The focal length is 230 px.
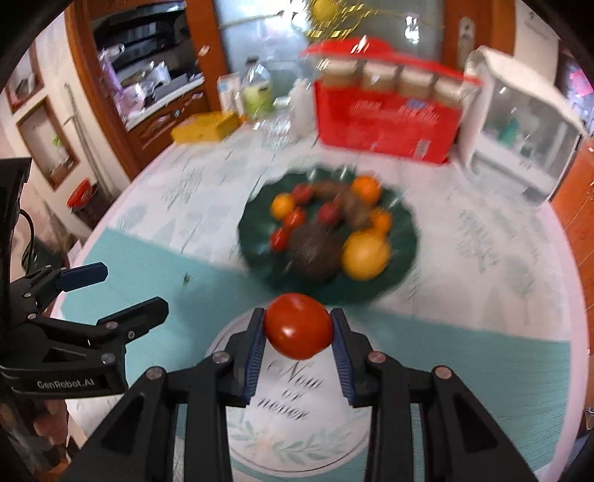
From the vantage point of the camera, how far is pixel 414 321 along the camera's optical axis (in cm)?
23.2

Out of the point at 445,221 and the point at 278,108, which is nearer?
the point at 445,221

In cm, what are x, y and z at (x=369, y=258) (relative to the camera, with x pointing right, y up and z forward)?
(7.6, -0.4, 23.2)

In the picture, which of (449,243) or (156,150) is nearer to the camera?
(449,243)

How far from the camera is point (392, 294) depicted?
0.833ft

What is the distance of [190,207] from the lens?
1.222 ft

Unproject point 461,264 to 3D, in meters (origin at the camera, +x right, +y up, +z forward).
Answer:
(0.234, -0.014, 0.264)

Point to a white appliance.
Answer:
[520, 148]

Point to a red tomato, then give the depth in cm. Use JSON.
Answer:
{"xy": [297, 325], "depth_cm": 10.3}

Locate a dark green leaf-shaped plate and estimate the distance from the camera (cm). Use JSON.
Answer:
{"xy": [402, 237], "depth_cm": 27.5}

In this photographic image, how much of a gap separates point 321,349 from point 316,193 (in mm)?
256

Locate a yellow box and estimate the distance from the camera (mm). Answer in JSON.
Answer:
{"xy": [206, 128], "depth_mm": 484}

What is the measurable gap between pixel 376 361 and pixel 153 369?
0.279 ft

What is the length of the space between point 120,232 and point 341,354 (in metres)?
0.48

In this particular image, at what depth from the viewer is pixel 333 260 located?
0.23 m

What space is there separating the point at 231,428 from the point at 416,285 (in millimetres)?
274

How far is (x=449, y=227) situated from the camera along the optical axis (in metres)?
0.30

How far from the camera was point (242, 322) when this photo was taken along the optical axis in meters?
0.25

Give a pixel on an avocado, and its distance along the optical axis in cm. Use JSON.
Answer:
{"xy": [316, 252], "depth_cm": 23.2}

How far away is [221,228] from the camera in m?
0.34

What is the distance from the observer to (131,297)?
0.28 meters

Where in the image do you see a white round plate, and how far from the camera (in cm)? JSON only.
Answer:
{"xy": [259, 437], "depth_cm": 17.6}

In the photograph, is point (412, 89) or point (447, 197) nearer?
point (412, 89)
